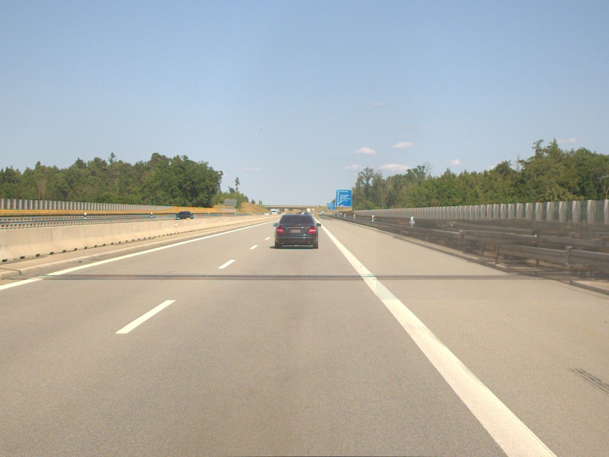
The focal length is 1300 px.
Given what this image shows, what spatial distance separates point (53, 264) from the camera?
1295 inches

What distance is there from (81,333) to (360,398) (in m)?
6.28

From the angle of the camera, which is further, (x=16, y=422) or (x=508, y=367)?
(x=508, y=367)

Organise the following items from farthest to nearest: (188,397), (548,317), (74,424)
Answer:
(548,317) → (188,397) → (74,424)

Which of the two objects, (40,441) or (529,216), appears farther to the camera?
(529,216)

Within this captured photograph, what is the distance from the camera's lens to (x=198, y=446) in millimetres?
8512

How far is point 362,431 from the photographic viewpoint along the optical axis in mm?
9061

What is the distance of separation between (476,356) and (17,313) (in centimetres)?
821

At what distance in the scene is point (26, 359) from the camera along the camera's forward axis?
13409 mm

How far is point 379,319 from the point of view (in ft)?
59.7

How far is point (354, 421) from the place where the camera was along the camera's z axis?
31.3ft

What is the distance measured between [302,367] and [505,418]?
336 cm

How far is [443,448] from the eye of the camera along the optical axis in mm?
8408

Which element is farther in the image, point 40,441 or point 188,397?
point 188,397

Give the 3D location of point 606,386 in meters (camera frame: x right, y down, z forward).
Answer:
(2.64, 1.37, 11.40)

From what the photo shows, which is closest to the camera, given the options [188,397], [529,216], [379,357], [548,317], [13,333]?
[188,397]

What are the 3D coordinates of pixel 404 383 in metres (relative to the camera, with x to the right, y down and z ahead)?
(0.89, 1.37, 11.58)

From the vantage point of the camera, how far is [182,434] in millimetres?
8885

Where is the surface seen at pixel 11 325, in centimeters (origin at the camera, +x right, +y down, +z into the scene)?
(-383, 126, 1712)

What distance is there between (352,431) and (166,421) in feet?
4.64

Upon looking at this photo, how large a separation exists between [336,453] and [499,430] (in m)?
1.45

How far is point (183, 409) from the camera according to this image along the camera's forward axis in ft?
33.0

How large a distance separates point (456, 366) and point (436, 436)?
3.97 metres
